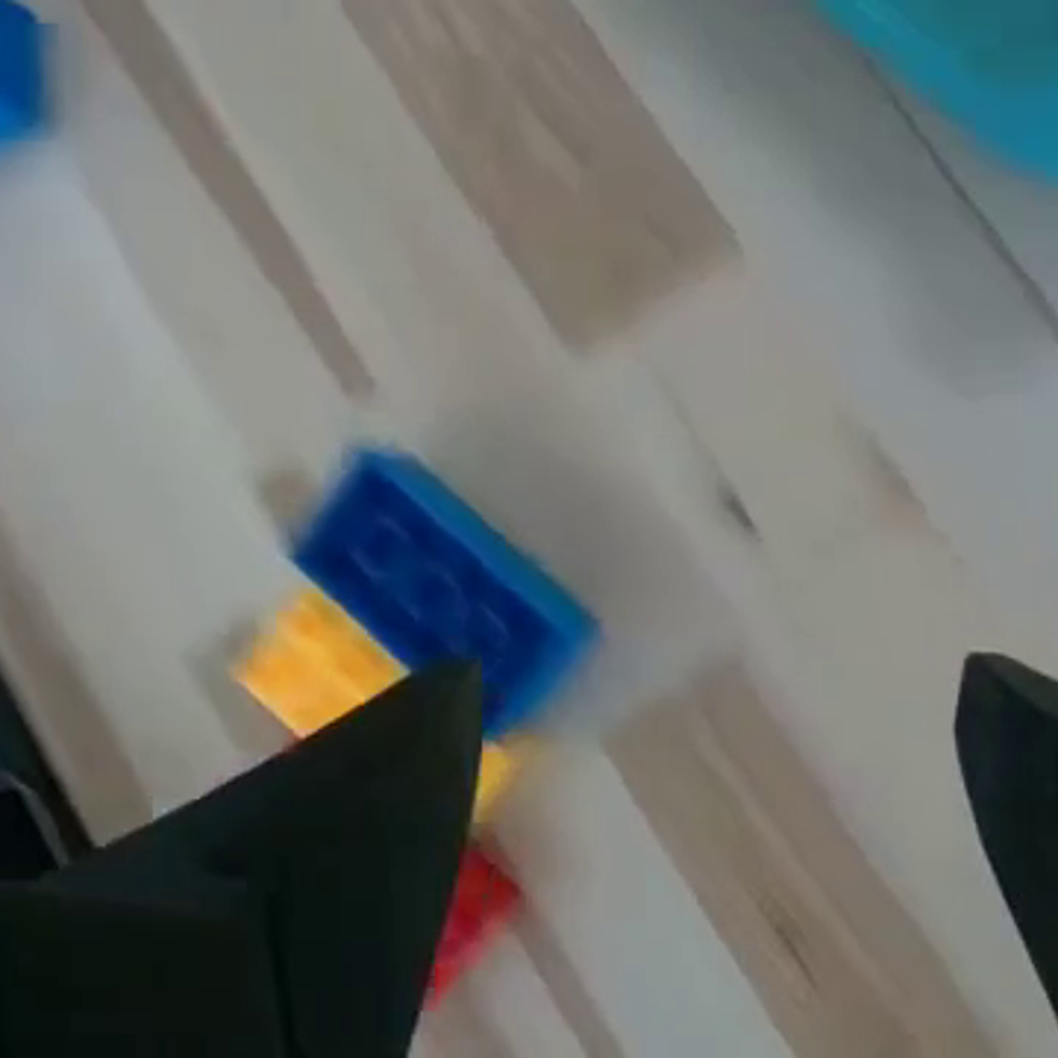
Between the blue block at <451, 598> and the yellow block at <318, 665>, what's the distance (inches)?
roughly 1.4 inches
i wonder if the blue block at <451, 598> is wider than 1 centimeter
yes
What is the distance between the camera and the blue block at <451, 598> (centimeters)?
roughly 20.6 centimeters
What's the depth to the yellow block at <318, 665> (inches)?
roughly 8.4 inches
